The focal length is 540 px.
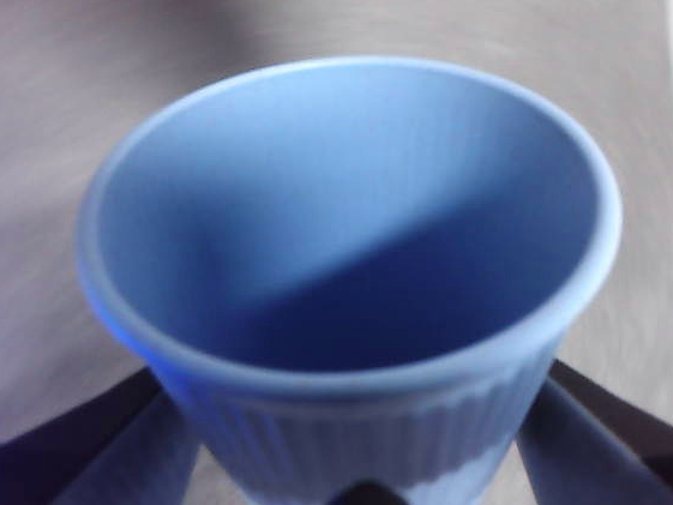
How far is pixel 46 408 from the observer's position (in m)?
0.179

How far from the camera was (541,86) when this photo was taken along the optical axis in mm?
388

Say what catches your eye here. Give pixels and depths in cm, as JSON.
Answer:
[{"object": "cup", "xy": [352, 301], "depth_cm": 14.1}]

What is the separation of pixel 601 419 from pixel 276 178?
7.5 centimetres

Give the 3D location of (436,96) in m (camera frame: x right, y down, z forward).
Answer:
(0.020, -0.031, 0.105)

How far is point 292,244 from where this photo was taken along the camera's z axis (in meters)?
0.127

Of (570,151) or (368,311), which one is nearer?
(570,151)

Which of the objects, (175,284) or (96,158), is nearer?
(175,284)

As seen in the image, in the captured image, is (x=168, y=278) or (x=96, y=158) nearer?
(x=168, y=278)

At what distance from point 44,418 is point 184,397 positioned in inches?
5.40

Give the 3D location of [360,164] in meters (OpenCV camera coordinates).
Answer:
(0.005, -0.019, 0.118)

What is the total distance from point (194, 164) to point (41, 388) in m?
0.118

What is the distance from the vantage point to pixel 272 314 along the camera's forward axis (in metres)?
0.135

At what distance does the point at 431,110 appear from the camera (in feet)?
0.351

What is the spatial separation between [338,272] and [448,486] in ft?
0.239

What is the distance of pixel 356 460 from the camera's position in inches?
2.69

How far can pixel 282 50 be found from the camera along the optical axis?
0.753ft

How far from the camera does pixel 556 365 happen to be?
0.101 meters
